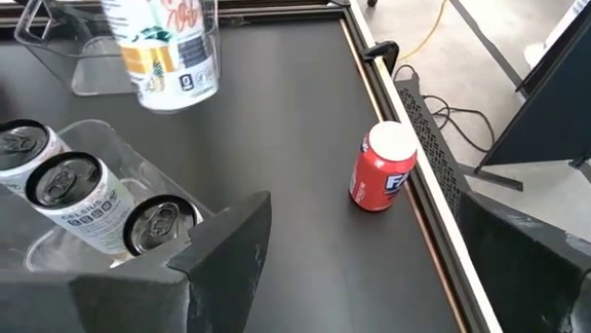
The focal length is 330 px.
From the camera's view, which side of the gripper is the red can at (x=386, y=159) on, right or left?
right
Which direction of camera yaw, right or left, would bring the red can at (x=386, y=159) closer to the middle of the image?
right
